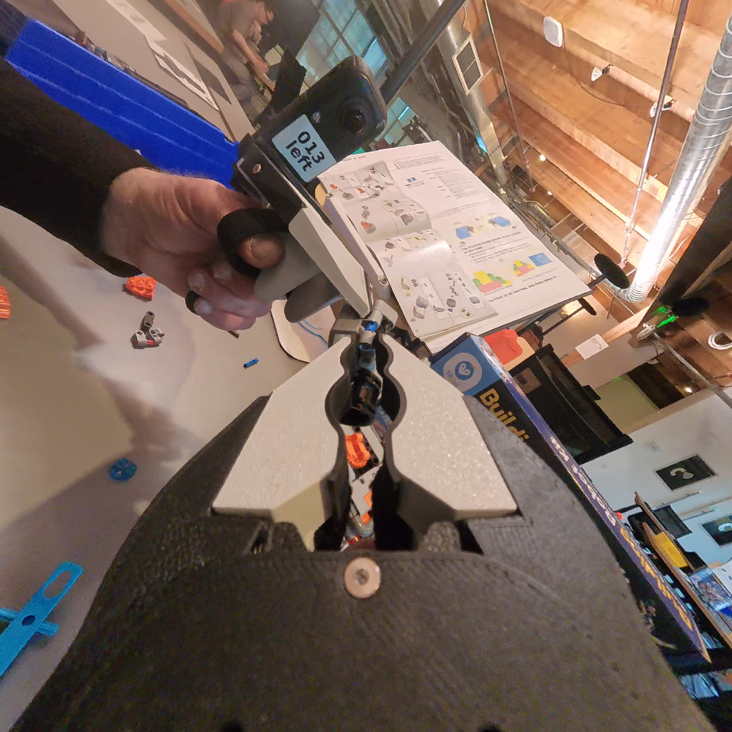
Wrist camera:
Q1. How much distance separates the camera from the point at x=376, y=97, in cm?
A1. About 20.4 centimeters from the camera.

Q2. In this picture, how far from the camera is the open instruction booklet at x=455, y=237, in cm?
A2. The open instruction booklet at x=455, y=237 sits about 49.0 centimeters away.

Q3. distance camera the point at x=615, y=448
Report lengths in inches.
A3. Maybe 41.8 inches.

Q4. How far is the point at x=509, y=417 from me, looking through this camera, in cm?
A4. The depth is 32.4 centimeters.

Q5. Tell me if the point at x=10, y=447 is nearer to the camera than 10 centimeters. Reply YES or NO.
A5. NO

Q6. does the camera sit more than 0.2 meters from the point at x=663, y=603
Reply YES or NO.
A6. YES

